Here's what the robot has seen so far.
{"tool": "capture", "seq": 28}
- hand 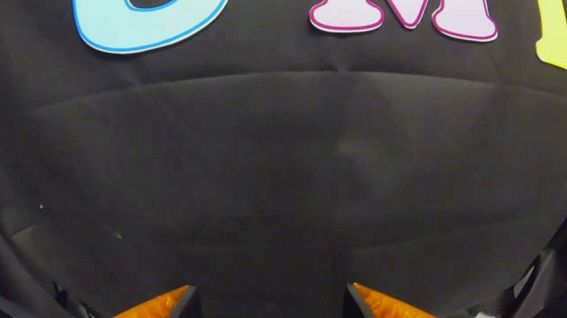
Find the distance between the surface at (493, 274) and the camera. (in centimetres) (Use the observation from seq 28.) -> 66.6 cm
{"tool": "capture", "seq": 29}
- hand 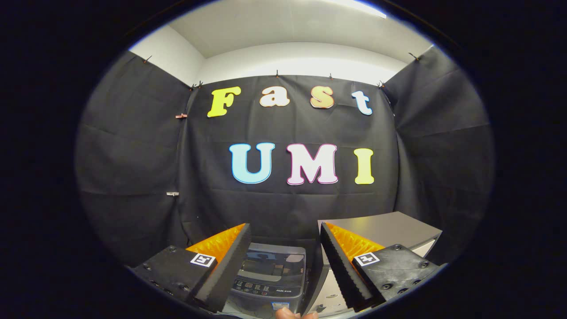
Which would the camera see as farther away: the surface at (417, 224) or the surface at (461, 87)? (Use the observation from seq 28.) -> The surface at (417, 224)
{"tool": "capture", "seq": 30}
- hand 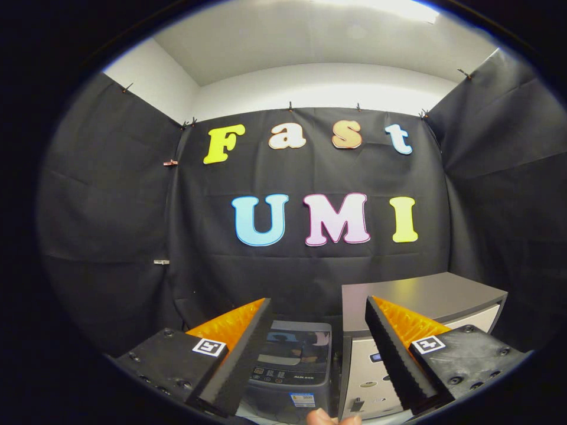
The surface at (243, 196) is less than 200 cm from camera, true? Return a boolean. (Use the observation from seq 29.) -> True
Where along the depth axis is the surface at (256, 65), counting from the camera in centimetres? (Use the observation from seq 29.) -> 115.7 cm
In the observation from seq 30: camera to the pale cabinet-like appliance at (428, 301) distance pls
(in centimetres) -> 30.6 cm
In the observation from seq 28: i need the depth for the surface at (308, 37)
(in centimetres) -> 41.4 cm
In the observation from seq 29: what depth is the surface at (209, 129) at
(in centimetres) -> 103.1 cm
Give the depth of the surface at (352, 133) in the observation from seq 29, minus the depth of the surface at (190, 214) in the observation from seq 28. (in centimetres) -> 50.4 cm
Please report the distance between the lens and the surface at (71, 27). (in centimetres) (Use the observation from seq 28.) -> 37.0 cm
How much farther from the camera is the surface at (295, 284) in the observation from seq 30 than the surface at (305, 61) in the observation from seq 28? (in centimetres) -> 54.0 cm
